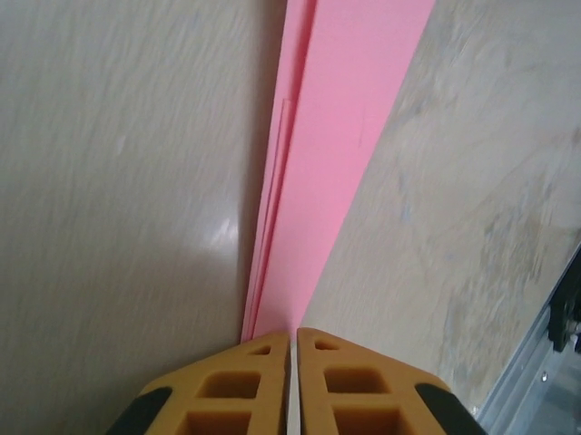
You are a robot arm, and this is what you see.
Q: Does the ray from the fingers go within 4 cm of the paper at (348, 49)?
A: No
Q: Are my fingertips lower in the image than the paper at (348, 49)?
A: Yes.
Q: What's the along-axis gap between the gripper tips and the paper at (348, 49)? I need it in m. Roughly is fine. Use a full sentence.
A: Moving straight along its axis, the tool tip reaches the level of the paper at (348, 49) after 0.02 m.
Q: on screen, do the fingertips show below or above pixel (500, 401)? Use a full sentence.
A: The fingertips appear above pixel (500, 401) in the photo.
